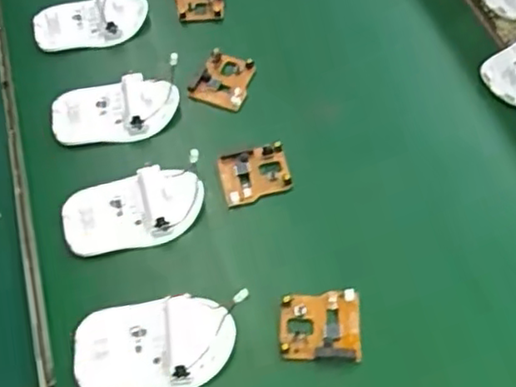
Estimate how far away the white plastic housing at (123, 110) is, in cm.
51.3
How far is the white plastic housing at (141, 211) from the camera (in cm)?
45.6
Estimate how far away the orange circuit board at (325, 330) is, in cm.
41.2
